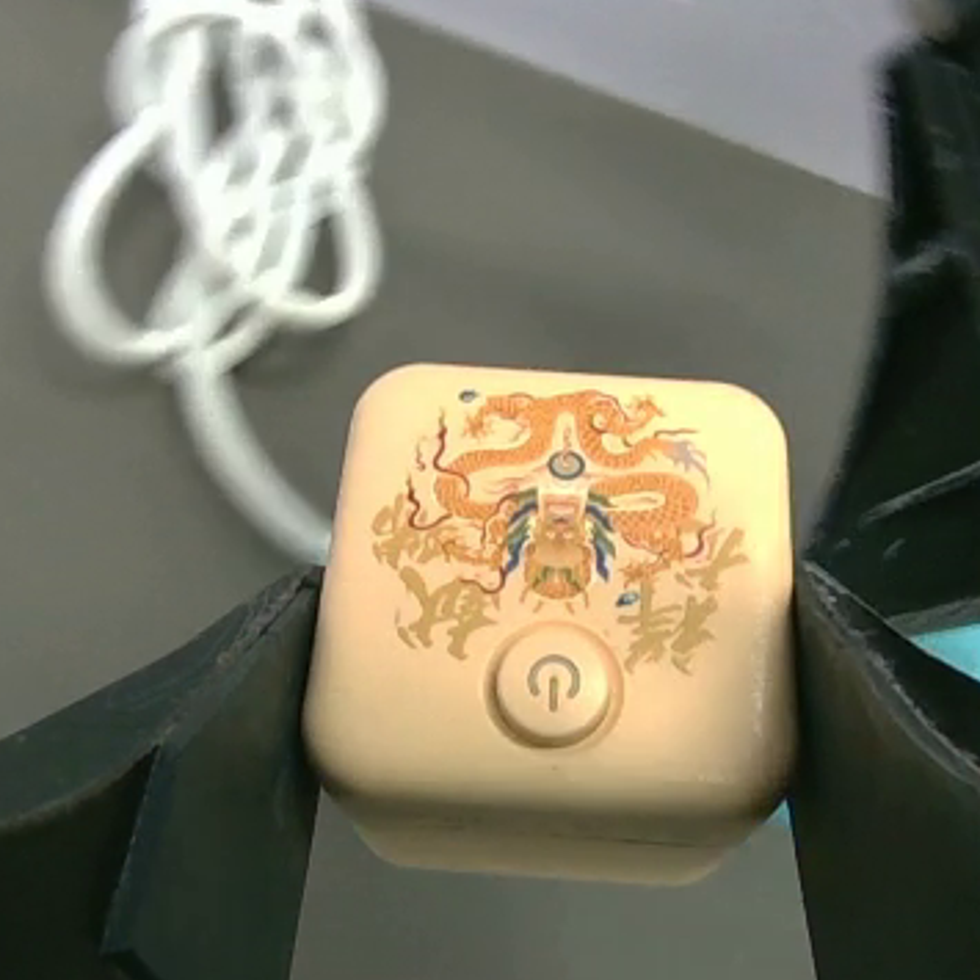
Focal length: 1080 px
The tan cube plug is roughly fifty-two millimetres across.
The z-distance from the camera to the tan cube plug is one hundred thirteen millimetres.
